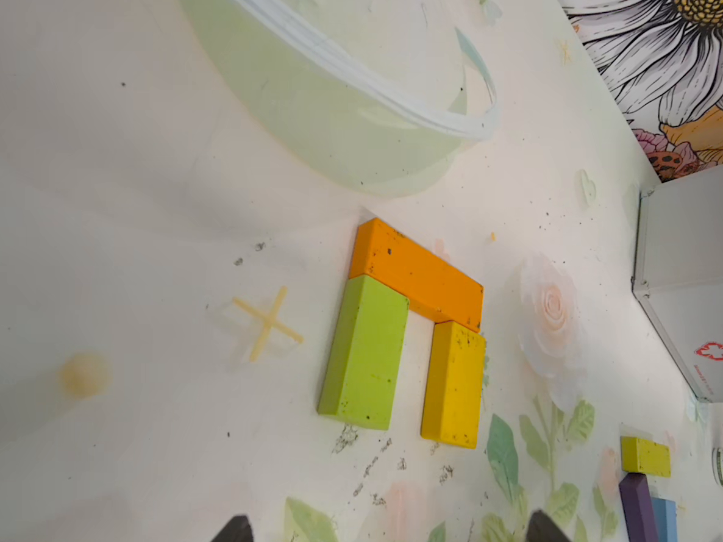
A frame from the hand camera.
length (the yellow block at pixel column 454, row 384): 6cm
camera range to the orange block at pixel column 416, row 276: 21cm
closer to viewer the green block at pixel column 367, row 353 vs the yellow block at pixel column 454, row 384: the green block
